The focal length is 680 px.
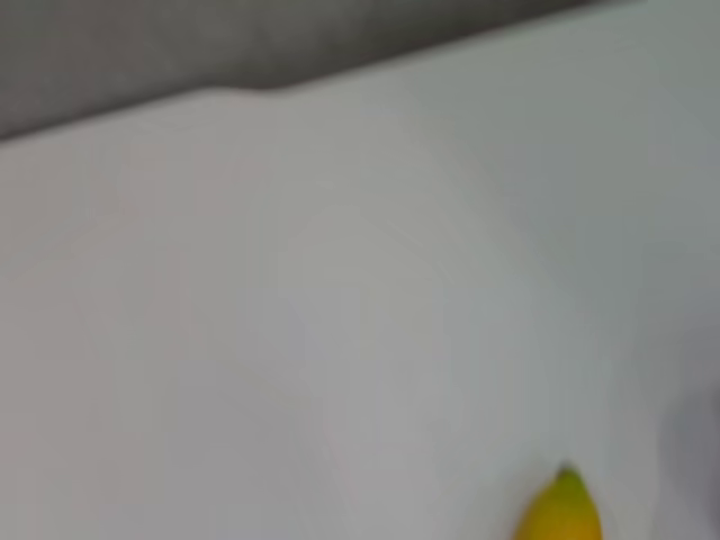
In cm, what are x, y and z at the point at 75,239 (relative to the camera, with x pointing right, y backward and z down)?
(-16.2, -40.4, -2.0)

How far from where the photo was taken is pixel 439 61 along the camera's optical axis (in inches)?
18.98

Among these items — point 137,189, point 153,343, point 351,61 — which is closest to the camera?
point 153,343

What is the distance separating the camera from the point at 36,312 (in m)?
0.371

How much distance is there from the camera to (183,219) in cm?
41.2

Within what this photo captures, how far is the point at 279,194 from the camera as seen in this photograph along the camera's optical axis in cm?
42.3

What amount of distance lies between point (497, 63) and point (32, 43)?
300mm

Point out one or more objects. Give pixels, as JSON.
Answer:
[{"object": "banana", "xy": [559, 514]}]

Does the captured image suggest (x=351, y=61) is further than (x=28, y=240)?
Yes

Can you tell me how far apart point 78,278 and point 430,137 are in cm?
22.8

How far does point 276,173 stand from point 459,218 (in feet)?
0.395

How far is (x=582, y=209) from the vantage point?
0.399m

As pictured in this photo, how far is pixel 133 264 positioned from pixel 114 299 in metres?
0.025

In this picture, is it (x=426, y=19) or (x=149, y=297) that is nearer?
(x=149, y=297)

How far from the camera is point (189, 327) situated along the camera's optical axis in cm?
36.3

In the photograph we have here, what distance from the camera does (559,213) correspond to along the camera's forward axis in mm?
398

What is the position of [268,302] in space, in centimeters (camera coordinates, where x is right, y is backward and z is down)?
(-4.6, -37.4, 1.6)

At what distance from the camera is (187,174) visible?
0.438m
